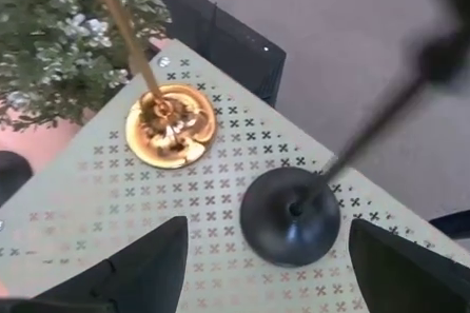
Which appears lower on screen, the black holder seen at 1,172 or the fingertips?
The fingertips.
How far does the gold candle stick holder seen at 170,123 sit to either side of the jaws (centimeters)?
Left: 5.7 cm.
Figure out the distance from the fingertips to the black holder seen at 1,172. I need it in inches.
14.6 in.
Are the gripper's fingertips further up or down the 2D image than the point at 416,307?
Up.
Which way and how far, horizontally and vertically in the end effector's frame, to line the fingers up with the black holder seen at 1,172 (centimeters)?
Left: 26.5 cm, then down: 7.2 cm.
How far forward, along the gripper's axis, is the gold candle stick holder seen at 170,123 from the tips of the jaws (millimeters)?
138 mm.
